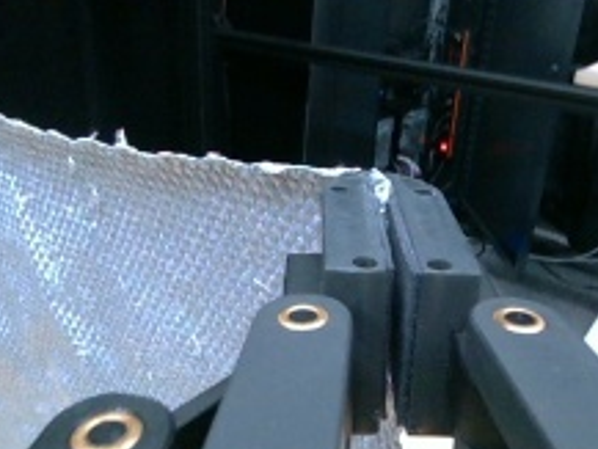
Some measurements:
**Question:** How far back from the lens is point x=345, y=86, in cm? Round it.
**Answer:** 158 cm

**Question:** i need the depth for point x=436, y=400
Measure in cm. Round it.
**Answer:** 8 cm

**Question:** In this picture, how far from the camera is point x=205, y=411, in cm? Round it.
**Answer:** 7 cm

**Question:** How much further from the camera does point x=365, y=130 appear to be than point x=497, y=92, in cm? Round it.
**Answer:** 55 cm

**Question:** camera-to-point x=505, y=45 minus camera-to-point x=141, y=188, in cm? Round it.
**Answer:** 158 cm

